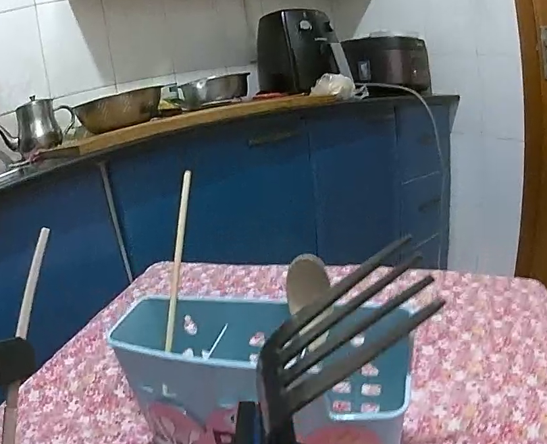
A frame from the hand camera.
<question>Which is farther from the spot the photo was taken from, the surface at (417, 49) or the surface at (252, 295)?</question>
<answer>The surface at (417, 49) is the farther one.</answer>
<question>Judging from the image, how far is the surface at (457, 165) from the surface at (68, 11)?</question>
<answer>Just about 1.410 m.</answer>
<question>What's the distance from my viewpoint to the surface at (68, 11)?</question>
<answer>Somewhere near 0.977 m.</answer>
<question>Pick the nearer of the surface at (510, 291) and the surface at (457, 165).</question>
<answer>The surface at (510, 291), I think.</answer>
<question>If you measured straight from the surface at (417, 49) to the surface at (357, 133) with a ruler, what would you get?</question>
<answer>About 0.512 m apart.</answer>
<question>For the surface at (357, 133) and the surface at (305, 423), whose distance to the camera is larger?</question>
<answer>The surface at (357, 133) is deeper.</answer>
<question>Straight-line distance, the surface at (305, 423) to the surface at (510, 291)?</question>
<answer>About 0.366 m, straight-line.</answer>
